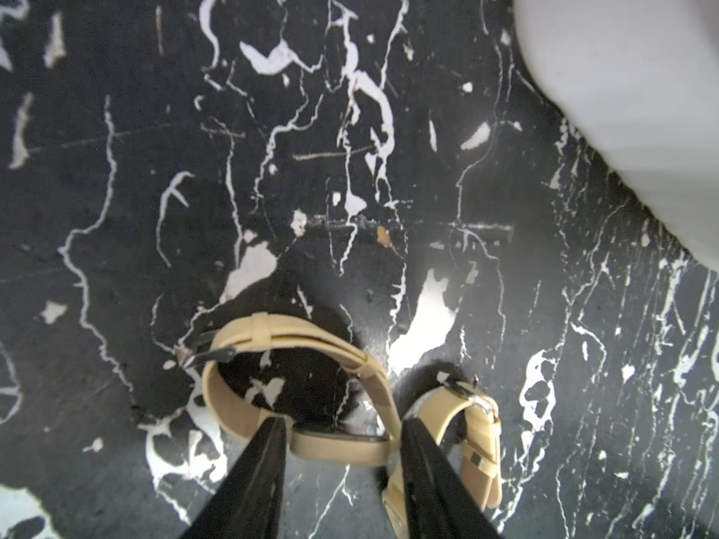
Which lies at a shorter distance from the camera: the spot at (532,139) or the spot at (69,417)?
(1) the spot at (532,139)
(2) the spot at (69,417)
Answer: (2)
Distance of the spot at (42,206) from the lens?
(1) 0.14 m
(2) 0.08 m
Answer: (2)
Could you estimate how far the spot at (528,494) is from the camera?
(1) 0.32 m
(2) 0.17 m
(3) 0.09 m
(4) 0.61 m
Answer: (2)
In this image, is the spot at (642,421) over 0.5 m away from the camera?
(1) No
(2) Yes
Answer: (1)
Please verify whether the lens is less than 0.05 m from the spot at (46,440).
(1) No
(2) Yes
Answer: (1)
How far does the camera sit from the spot at (48,217)?
(1) 0.05 m
(2) 0.08 m
Answer: (2)
